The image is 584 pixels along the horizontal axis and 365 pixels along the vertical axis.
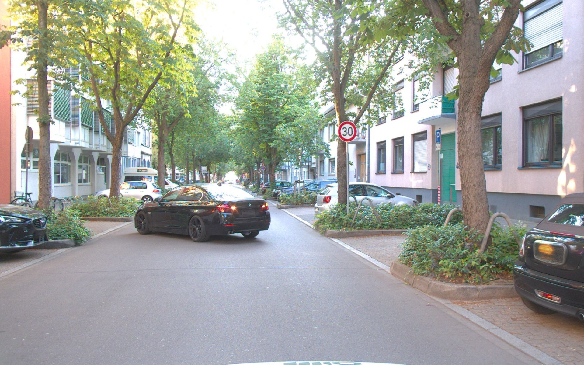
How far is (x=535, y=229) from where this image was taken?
5.89 metres

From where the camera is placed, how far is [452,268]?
6.87m

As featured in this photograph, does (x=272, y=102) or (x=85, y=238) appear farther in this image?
(x=272, y=102)

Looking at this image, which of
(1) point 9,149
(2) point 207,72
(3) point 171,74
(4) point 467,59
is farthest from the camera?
(2) point 207,72

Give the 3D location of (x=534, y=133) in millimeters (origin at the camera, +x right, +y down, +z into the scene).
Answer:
(7888, -1440, 16263)

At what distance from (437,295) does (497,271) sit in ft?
3.08

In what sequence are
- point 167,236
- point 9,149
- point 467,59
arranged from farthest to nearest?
point 9,149 > point 167,236 > point 467,59

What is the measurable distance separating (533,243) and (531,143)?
12.0 metres

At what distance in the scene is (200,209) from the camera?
40.7 ft

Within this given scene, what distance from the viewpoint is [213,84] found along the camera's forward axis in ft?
110

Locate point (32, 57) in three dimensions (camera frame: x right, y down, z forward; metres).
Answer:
(-6.34, -2.78, 11.77)

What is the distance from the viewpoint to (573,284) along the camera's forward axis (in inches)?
192

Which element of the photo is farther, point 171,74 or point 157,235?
point 171,74

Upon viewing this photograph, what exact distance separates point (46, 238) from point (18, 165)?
15.9 meters

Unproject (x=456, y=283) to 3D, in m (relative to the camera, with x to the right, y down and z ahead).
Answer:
(2.15, 1.33, 6.61)

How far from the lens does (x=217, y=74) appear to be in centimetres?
3104

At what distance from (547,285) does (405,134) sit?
22103 millimetres

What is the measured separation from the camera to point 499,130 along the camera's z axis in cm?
1787

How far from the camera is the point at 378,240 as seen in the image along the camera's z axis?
12876 millimetres

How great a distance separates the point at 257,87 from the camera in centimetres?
3844

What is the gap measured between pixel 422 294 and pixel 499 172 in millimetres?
11841

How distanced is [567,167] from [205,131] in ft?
112

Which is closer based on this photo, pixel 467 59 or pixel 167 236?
pixel 467 59
